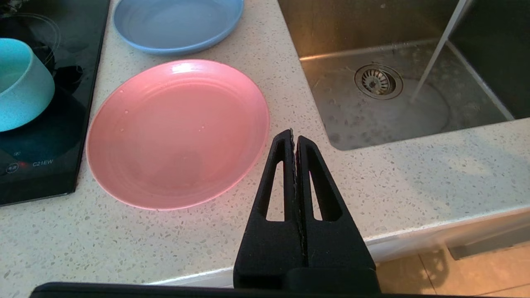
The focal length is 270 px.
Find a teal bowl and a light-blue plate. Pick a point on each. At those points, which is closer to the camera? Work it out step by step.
Teal bowl: pixel (26, 79), depth: about 29.1 cm
Light-blue plate: pixel (168, 27), depth: about 42.5 cm
Depths: 29.1 < 42.5
Closer: teal bowl
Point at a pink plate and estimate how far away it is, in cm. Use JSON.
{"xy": [179, 129], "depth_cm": 32.0}
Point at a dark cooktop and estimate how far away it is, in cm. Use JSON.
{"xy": [58, 25], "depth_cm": 42.8}
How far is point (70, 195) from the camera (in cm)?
28.6
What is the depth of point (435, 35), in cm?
73.0
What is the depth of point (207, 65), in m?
0.34
